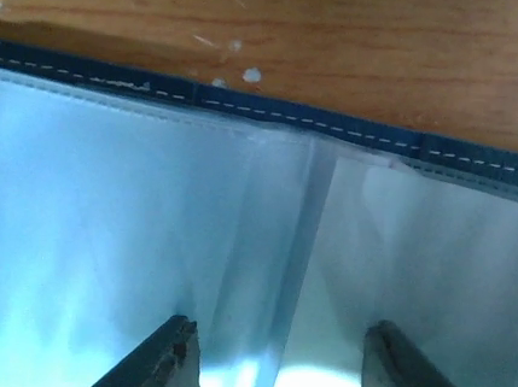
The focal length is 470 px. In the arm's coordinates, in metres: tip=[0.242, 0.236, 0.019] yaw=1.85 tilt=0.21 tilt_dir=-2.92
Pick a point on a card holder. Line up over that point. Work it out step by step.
Card holder: pixel (82, 203)
Where the gripper would land: (287, 337)
Error right in the image ≈ -0.037 m
Error up in the image ≈ 0.029 m
Image right, in the arm's axes = (cos(yaw), sin(yaw)) = (cos(1.85), sin(1.85)) = (-0.276, 0.961)
Image up, in the arm's axes = (-sin(yaw), cos(yaw)) = (-0.961, -0.276)
Move = error right * image right + error up * image up = -0.037 * (-0.276, 0.961) + 0.029 * (-0.961, -0.276) = (-0.018, -0.044) m
Goal = tip + move = (0.242, 0.236) + (-0.018, -0.044) = (0.224, 0.192) m
Distance to move = sqrt((-0.018)^2 + (-0.044)^2) = 0.048 m
Lined up before the move (within 0.02 m)? 0.048 >= 0.02, so no
